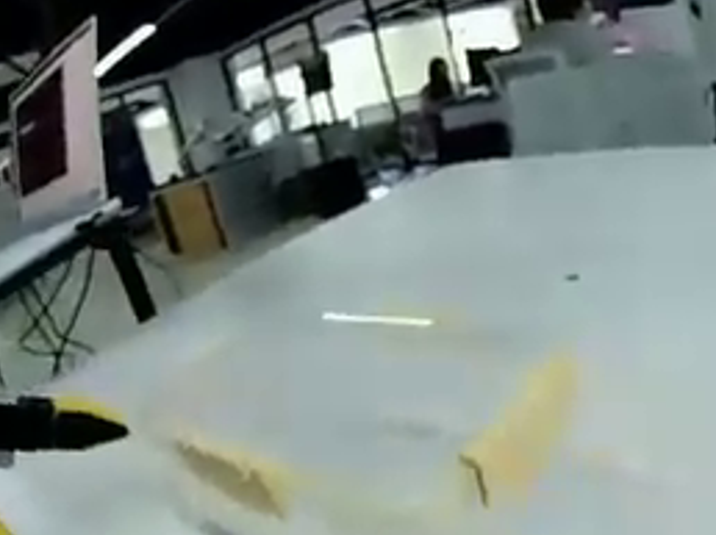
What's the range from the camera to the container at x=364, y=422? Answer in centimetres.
32.5 cm
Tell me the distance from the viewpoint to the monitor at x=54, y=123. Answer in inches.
28.9 in
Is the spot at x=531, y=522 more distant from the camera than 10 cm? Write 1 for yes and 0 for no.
1
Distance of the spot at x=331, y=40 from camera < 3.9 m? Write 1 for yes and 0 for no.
0
